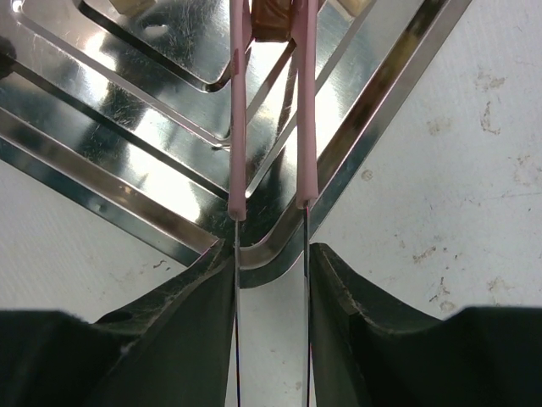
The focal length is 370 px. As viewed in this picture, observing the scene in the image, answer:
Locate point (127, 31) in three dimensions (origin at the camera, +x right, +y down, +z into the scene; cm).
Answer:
(-7.5, -8.9, 19.2)

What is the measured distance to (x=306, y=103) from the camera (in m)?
0.140

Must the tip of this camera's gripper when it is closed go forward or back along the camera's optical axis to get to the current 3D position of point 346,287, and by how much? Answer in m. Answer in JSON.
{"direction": "back", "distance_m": 0.057}

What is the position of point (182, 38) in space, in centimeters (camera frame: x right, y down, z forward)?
(-4.6, -8.7, 19.3)

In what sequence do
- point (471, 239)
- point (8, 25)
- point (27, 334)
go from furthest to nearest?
point (471, 239), point (8, 25), point (27, 334)

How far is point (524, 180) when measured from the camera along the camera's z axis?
216 mm

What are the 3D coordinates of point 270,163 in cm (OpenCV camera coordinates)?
(0.0, -2.3, 20.7)

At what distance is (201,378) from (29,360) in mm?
48

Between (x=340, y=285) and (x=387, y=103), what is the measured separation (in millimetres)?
133

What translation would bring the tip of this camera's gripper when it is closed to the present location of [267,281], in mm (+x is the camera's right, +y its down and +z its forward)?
(-2, 26, 61)

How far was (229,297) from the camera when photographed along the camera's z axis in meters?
0.112

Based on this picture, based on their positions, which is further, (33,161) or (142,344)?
(33,161)

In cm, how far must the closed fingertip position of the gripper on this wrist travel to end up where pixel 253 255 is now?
6.5

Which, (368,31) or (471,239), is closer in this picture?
(368,31)

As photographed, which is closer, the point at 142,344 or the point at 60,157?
the point at 142,344

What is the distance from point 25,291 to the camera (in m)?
0.215

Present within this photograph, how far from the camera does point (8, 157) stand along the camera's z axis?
0.635 feet

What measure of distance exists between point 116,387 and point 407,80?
7.66 inches

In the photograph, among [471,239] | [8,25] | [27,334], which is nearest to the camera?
[27,334]

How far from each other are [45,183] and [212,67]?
10.7 centimetres

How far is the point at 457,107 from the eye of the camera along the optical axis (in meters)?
0.206

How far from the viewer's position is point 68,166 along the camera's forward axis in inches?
7.79

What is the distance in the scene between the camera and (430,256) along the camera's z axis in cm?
22.2

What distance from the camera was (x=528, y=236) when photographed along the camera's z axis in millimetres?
222

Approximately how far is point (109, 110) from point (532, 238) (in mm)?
260

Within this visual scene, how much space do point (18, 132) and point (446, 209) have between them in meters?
0.243

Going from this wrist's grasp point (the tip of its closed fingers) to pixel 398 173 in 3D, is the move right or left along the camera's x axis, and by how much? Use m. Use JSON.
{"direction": "right", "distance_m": 0.074}
